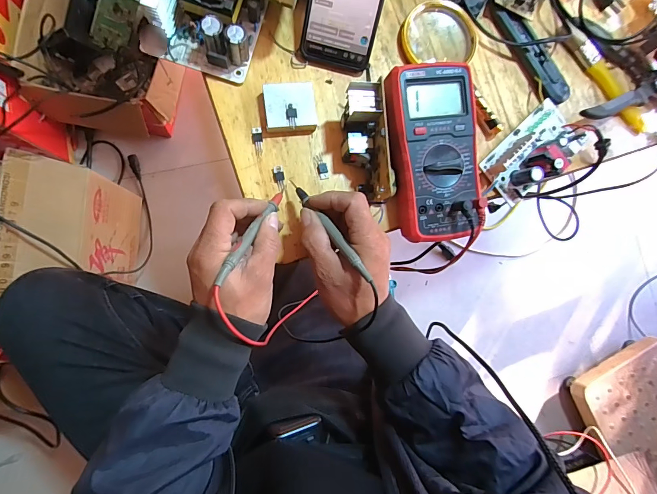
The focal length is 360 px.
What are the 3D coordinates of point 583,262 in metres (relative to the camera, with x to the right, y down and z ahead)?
(0.756, 0.045, 1.066)

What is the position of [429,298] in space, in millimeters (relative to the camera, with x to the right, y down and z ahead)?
(278, 141, 990)

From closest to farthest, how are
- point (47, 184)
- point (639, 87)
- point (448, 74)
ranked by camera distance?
point (448, 74)
point (639, 87)
point (47, 184)

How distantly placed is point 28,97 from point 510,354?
50.27 inches

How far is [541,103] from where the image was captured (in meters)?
0.433

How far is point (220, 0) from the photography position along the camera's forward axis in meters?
0.350

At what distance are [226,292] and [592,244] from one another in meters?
1.198

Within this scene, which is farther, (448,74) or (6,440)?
(6,440)

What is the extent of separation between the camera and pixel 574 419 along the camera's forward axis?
0.984m

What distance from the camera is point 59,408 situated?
461mm

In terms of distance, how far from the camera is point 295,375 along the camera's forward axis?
1.791 feet

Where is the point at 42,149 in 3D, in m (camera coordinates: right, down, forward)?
(-0.619, -0.210, 0.781)

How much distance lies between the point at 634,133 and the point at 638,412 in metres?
0.869

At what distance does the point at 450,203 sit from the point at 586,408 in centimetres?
93.2

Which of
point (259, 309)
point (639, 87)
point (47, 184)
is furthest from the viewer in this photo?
point (47, 184)

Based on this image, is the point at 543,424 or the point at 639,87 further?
the point at 543,424

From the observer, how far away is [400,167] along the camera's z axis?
379mm

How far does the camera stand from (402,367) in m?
0.339

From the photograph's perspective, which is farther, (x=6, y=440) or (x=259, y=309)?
(x=6, y=440)

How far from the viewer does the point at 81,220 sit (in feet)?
1.979

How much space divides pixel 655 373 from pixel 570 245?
394 mm

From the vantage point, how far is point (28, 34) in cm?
69.9

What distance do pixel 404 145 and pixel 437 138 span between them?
0.037m
